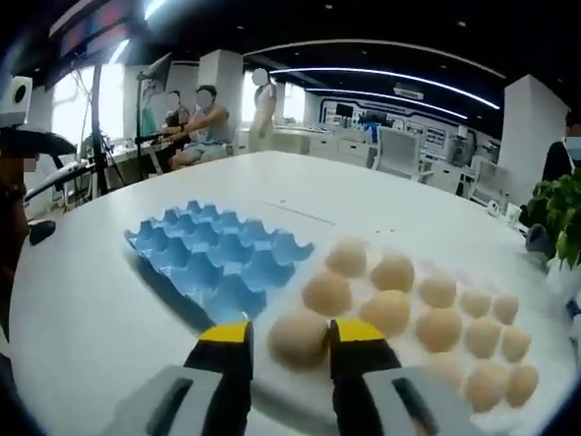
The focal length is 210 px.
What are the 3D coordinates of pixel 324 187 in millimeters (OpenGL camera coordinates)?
(94, 83, -555)

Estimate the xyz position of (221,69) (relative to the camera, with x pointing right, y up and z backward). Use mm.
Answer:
(-1415, 3074, -3280)

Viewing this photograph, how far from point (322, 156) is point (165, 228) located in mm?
2596

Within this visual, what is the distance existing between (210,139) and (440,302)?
92.76 inches

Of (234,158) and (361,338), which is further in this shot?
(234,158)

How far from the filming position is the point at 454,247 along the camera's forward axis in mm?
305

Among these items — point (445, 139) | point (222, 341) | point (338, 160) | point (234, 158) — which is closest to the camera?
point (222, 341)

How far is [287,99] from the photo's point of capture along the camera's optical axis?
232.23 inches

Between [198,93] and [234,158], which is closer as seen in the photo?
[234,158]

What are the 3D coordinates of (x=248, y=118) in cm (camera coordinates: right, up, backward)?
(-117.4, 277.1, -520.3)

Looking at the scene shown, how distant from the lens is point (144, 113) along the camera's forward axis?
48.57 inches

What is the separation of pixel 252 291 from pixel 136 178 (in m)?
2.226

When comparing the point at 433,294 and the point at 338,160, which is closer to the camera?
the point at 433,294

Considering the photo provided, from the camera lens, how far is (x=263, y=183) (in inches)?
21.79

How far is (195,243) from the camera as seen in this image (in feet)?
0.782

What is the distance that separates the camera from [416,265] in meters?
0.210

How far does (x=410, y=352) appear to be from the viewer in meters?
0.111

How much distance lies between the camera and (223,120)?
2.016 m

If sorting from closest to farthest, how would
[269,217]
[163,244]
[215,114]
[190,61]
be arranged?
[163,244] → [269,217] → [215,114] → [190,61]

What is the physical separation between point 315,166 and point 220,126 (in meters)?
1.710

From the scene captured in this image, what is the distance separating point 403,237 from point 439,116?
7.869 metres

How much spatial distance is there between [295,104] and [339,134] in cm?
445.5

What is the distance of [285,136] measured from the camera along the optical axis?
3376mm
